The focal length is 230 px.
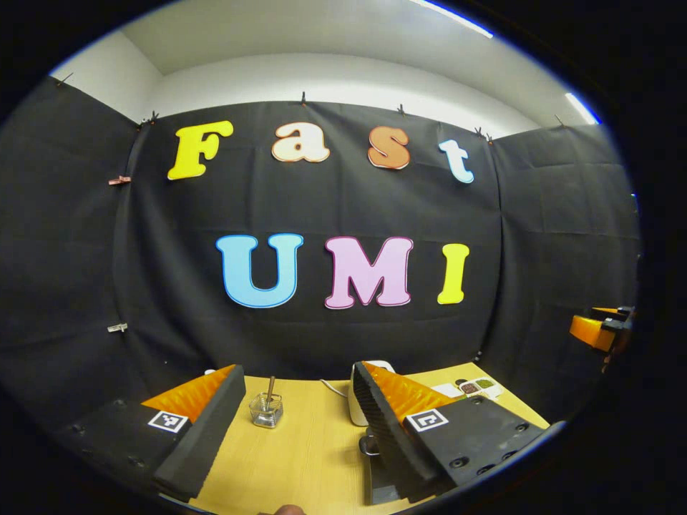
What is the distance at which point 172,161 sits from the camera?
73.6cm

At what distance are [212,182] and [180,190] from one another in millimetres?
158

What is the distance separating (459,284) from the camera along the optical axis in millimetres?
963

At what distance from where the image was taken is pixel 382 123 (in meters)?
0.93

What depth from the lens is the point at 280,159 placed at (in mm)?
842

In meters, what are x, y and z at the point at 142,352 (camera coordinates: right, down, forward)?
(-0.849, 0.483, 0.627)

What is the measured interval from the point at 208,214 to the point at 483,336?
1.48m

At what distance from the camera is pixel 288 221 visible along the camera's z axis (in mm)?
848

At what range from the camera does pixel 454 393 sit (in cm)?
57.5

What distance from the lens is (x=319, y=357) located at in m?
0.87

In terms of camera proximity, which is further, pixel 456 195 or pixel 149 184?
pixel 456 195

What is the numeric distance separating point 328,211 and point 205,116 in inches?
33.84

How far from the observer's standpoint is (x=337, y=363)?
88.0 cm

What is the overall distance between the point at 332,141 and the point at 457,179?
2.062 ft

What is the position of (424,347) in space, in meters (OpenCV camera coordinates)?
(0.390, 0.461, 0.940)

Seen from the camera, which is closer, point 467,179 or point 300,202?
point 300,202

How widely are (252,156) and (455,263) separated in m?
1.03

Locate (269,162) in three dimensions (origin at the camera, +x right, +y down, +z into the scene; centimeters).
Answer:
(-28.9, -45.1, 83.9)

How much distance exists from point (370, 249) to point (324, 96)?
36.50 inches

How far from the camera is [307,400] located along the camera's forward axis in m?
0.64

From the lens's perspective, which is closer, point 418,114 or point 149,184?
point 149,184
